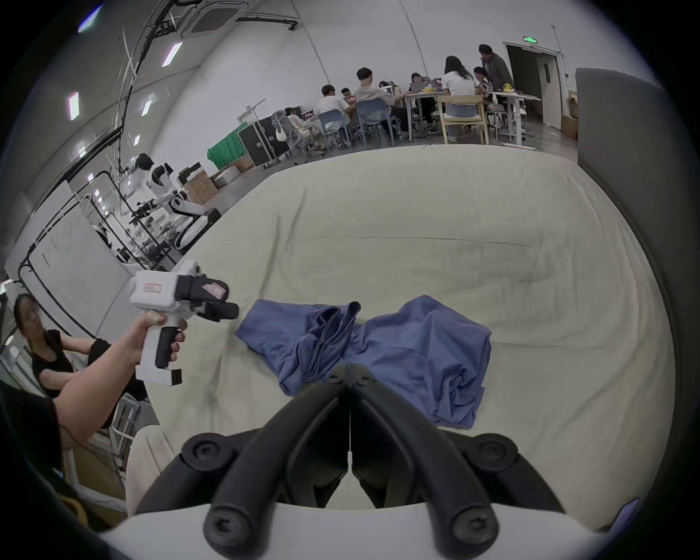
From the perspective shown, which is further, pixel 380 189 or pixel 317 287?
pixel 380 189

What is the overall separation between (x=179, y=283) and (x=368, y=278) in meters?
0.346

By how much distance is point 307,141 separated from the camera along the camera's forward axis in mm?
3166

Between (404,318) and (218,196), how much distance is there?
665.2 centimetres

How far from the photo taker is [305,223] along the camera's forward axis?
63.6 centimetres

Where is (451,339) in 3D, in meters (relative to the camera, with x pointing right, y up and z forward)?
(0.120, -0.070, 0.220)

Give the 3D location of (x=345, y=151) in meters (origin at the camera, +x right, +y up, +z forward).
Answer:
(-0.074, 2.250, 3.176)

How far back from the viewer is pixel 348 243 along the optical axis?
49.6 centimetres

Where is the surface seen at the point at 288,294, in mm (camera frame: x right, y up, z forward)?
(-137, -29, 446)

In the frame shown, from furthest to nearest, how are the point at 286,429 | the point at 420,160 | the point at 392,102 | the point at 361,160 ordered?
the point at 392,102
the point at 361,160
the point at 420,160
the point at 286,429

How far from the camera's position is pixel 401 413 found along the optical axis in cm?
7.2

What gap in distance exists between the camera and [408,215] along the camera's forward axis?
1.634ft

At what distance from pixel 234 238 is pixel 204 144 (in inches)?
352.09

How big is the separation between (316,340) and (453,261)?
11.27 inches

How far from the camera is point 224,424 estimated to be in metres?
0.271

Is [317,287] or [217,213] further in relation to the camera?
[217,213]

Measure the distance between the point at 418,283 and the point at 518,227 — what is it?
0.288 metres

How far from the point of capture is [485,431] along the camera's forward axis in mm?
178

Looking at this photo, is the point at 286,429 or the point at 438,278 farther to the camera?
the point at 438,278

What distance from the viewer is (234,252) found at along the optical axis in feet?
2.235

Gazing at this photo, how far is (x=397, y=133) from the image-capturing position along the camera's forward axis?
9.030 feet

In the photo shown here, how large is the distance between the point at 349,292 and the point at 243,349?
9.69 inches

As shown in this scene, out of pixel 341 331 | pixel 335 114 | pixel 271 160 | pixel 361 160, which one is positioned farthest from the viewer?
pixel 271 160
